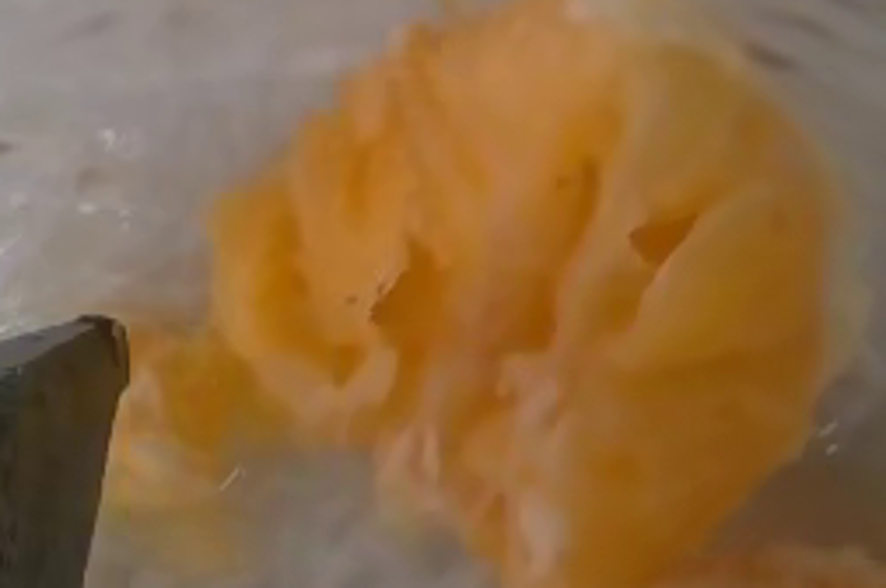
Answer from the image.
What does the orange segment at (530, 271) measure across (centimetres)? about 4.8 centimetres
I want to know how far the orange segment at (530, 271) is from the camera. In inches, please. about 4.3 inches
